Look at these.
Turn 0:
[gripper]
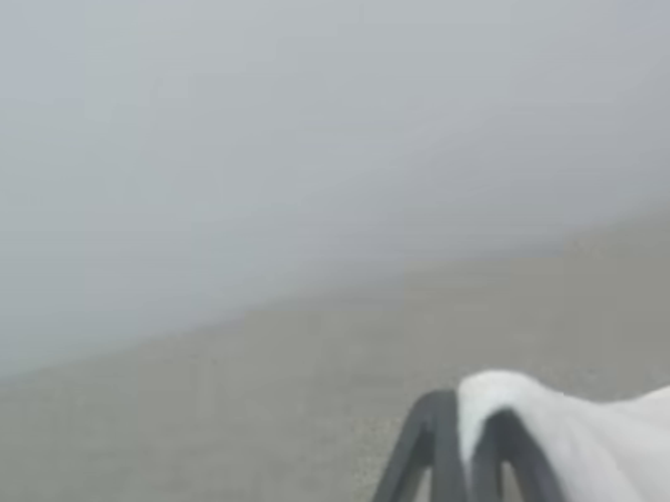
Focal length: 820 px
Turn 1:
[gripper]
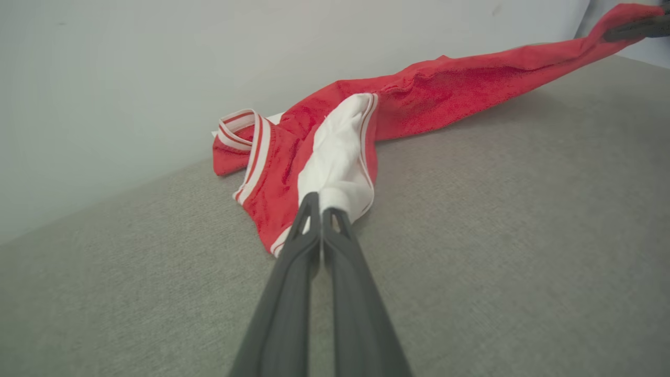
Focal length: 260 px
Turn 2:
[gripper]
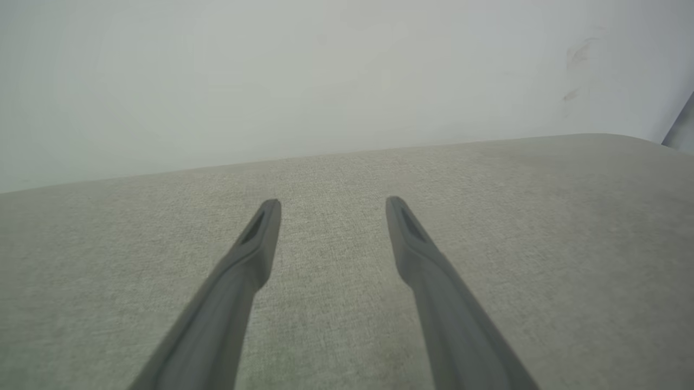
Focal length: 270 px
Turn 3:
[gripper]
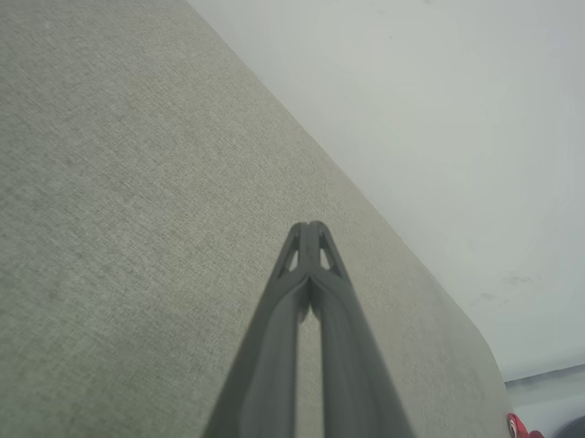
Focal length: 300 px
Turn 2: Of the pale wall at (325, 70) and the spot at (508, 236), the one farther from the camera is the pale wall at (325, 70).
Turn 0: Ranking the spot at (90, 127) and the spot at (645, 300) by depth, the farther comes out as the spot at (90, 127).
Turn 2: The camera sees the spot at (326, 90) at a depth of 46 cm.
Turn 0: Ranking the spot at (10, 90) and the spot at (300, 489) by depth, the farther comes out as the spot at (10, 90).
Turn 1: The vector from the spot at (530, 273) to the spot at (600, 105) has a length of 28 cm.
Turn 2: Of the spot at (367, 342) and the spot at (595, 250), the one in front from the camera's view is the spot at (367, 342).
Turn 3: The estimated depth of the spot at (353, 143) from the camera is 64 cm.
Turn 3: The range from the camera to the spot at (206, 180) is 23 cm.
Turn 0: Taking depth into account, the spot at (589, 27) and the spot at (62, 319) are 43 cm apart.
